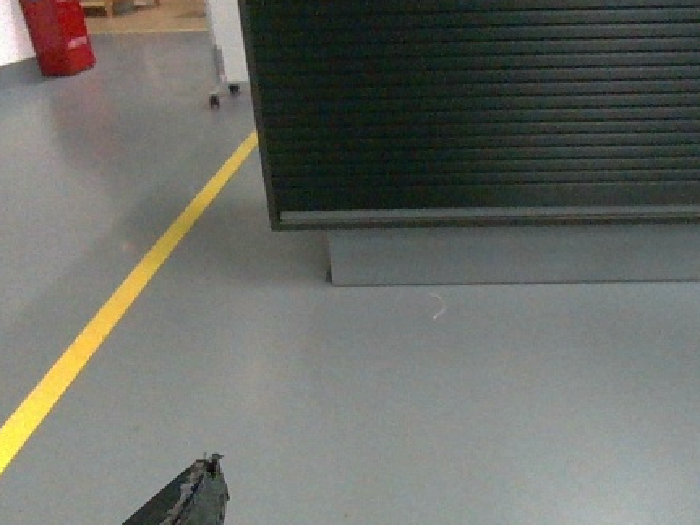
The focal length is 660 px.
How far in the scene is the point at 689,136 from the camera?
1.11 meters

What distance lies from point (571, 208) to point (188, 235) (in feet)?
3.14

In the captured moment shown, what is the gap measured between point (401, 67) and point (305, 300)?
0.49m

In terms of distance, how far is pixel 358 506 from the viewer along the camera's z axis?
83.1 cm

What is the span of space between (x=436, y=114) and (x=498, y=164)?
5.63 inches

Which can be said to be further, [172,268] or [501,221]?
[172,268]

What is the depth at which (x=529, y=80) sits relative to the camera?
110.6 centimetres

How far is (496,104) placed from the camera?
3.705ft

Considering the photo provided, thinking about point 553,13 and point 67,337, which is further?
point 67,337

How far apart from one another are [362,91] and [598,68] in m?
0.40

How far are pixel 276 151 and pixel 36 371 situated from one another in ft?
1.86

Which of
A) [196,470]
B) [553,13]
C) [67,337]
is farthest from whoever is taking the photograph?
[67,337]

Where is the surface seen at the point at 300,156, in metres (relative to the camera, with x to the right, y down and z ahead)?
(-0.087, -0.190, 1.214)

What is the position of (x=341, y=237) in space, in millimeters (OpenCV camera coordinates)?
(-16, -49, 1327)

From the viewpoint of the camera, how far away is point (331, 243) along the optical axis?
1.33 metres

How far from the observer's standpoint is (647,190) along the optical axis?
115.8 centimetres

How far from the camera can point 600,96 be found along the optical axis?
1.10 m

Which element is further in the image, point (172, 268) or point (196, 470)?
point (172, 268)

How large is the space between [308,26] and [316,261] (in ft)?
1.79

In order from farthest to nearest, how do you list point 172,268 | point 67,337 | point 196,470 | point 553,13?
point 172,268 > point 67,337 > point 553,13 > point 196,470

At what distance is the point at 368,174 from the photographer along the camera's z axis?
121.1 centimetres

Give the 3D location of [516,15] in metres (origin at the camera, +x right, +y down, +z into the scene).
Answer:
(0.270, -0.403, 1.068)

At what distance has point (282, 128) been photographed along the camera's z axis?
3.927ft
